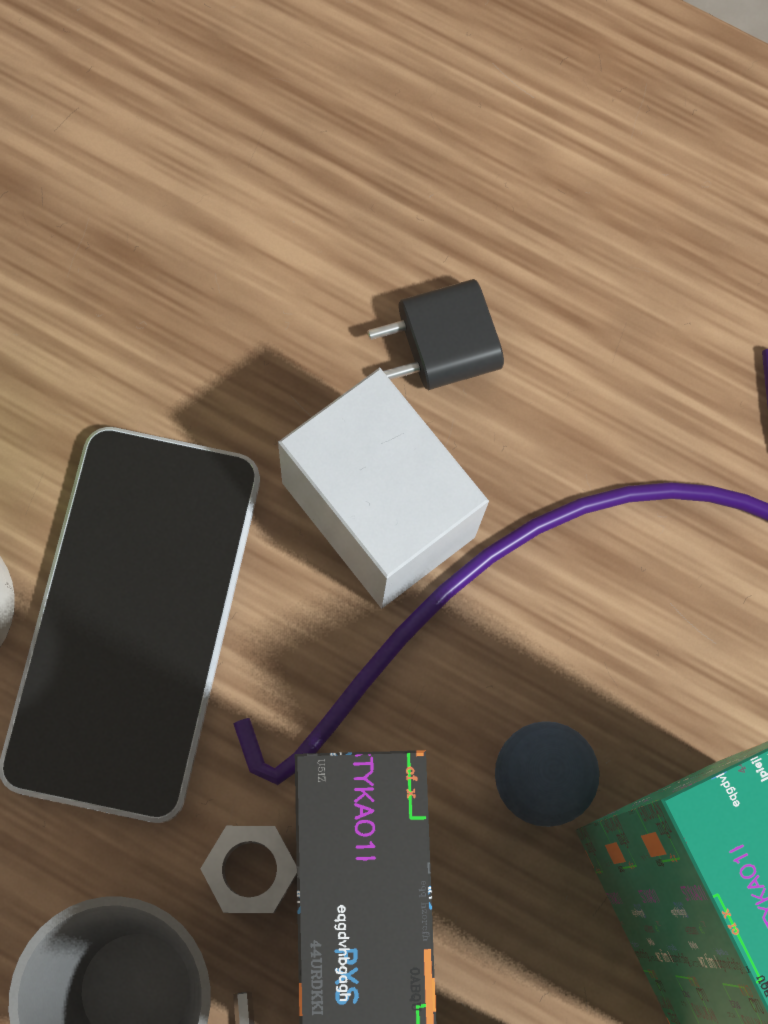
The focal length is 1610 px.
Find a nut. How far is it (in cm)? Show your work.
Pixel: (220, 858)
Edges: (248, 826), (248, 912)
Span in the image = 912 - 826 = 86 px
True span ≈ 3.2 cm
Depth = focal length * true span / span in the image = 1610 * 3.2 / 86 = 59.9 cm
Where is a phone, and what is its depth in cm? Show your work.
Pixel: (131, 626)
Edges: (86, 807), (172, 440)
Span in the image = sqrt((172 - 86)^2 + (807 - 440)^2) = 377 px
True span ≈ 15.0 cm
Depth = focal length * true span / span in the image = 1610 * 15.0 / 377 = 64.1 cm
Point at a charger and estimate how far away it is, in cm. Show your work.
Pixel: (446, 335)
Edges: (421, 294), (447, 384)
Span in the image = sqrt((447 - 421)^2 + (384 - 294)^2) = 94 px
True span ≈ 3.9 cm
Depth = focal length * true span / span in the image = 1610 * 3.9 / 94 = 66.8 cm
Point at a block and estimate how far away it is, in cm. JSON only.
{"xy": [381, 487], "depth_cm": 59.8}
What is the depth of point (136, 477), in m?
0.65
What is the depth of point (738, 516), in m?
0.66
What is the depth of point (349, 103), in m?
0.70
